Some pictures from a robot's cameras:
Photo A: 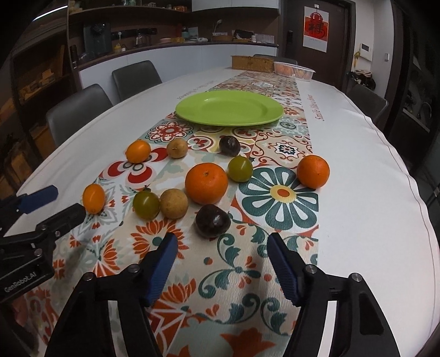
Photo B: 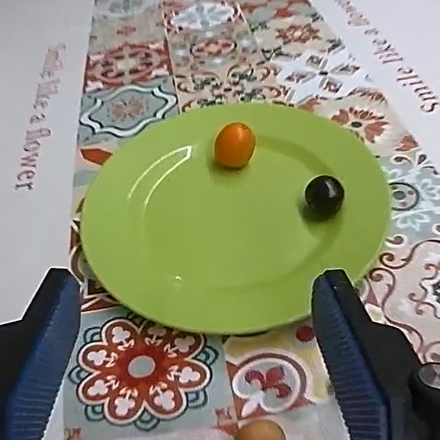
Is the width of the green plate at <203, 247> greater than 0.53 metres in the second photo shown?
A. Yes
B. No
B.
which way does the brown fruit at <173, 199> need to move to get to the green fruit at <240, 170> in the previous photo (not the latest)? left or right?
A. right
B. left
A.
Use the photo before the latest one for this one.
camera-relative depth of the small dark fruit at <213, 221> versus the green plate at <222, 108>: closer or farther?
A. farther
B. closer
B.
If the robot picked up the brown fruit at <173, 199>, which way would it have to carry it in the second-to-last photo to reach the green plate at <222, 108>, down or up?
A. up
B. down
A.
